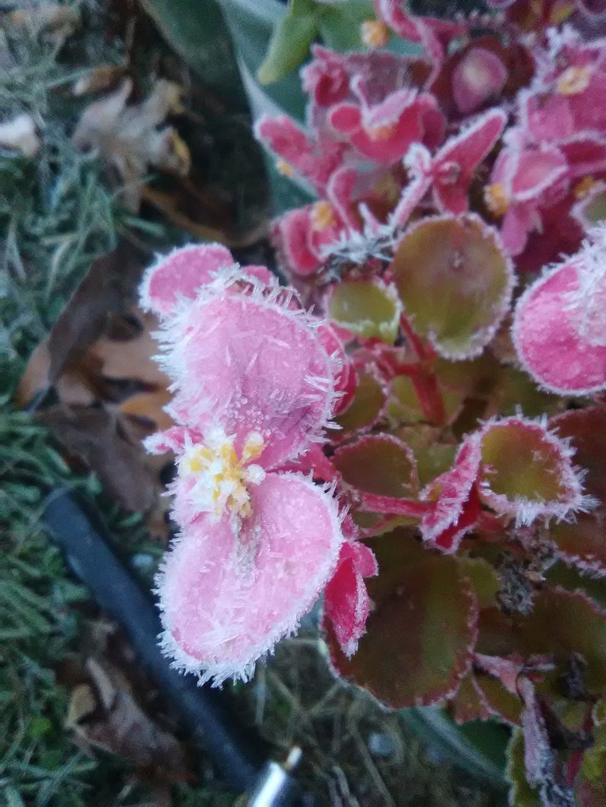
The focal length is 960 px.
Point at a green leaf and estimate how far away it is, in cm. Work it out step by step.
Pixel: (412, 626)
Endpoints: (399, 707), (412, 531)
Size in the image = √((412 - 399)² + (707 - 531)²) = 176 px
Physical size ≈ 2.2 cm
Distance = focal length · physical size / size in the image = 960 · 2.2 / 176 = 12.0 cm
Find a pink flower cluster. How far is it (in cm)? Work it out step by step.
Pixel: (248, 467)
Endpoints: (222, 248), (251, 671)
Size in the image = √((251 - 222)² + (671 - 248)²) = 424 px
Physical size ≈ 4.2 cm
Distance = focal length · physical size / size in the image = 960 · 4.2 / 424 = 9.5 cm
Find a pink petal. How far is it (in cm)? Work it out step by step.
Pixel: (248, 579)
Endpoints: (175, 662), (322, 492)
Size in the image = √((322 - 175)² + (662 - 492)²) = 225 px
Physical size ≈ 2.2 cm
Distance = focal length · physical size / size in the image = 960 · 2.2 / 225 = 9.4 cm
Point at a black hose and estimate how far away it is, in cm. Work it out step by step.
Pixel: (144, 640)
Endpoints: (49, 495), (253, 786)
Size in the image = √((253 - 49)² + (786 - 495)²) = 355 px
Physical size ≈ 6.1 cm
Distance = focal length · physical size / size in the image = 960 · 6.1 / 355 = 16.5 cm
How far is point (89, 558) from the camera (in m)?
0.167
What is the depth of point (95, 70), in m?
0.181
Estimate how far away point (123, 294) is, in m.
0.185
